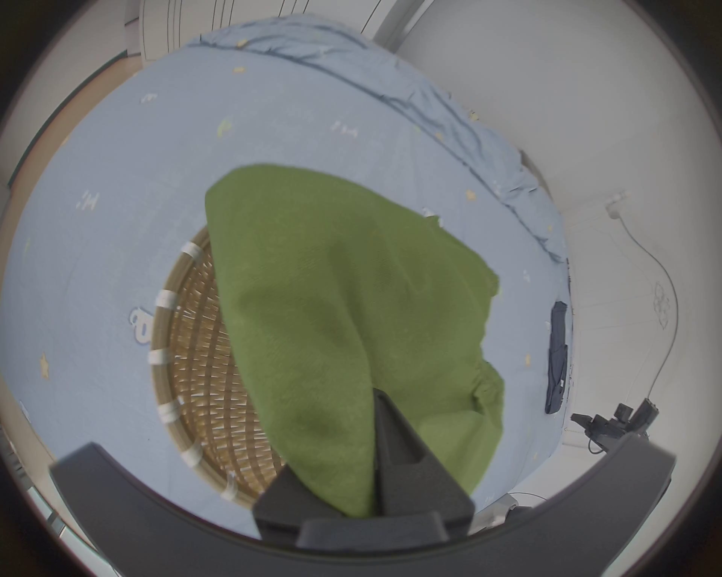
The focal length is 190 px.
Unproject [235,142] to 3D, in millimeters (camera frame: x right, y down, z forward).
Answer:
(-182, -212, 211)

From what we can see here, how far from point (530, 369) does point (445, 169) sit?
574 millimetres

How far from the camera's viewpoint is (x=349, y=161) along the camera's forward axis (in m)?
0.281

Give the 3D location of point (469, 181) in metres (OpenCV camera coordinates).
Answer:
(0.287, -0.285, 0.435)

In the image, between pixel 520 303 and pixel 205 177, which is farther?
pixel 520 303

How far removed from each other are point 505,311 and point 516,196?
420mm

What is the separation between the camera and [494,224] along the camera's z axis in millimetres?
442

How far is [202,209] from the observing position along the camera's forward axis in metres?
0.181

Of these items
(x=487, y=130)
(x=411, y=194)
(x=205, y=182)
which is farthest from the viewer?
(x=487, y=130)

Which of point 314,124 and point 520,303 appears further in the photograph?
point 520,303

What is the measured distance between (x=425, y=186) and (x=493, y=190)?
12.65 inches

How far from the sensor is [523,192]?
0.511 meters

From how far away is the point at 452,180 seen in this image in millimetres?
396

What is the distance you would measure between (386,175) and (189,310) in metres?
0.331

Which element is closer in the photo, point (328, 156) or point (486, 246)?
point (328, 156)

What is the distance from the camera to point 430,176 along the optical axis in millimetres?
362

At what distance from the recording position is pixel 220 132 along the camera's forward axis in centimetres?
20.3

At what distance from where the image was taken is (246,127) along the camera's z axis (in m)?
0.221

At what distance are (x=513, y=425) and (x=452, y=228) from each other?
50.8cm

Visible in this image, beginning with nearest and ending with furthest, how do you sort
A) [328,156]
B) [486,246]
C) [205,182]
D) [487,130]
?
[205,182] < [328,156] < [486,246] < [487,130]

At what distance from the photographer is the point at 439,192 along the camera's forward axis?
1.180ft

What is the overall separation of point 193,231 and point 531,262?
839 millimetres

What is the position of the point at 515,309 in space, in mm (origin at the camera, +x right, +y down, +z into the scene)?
(387, 52, 409)
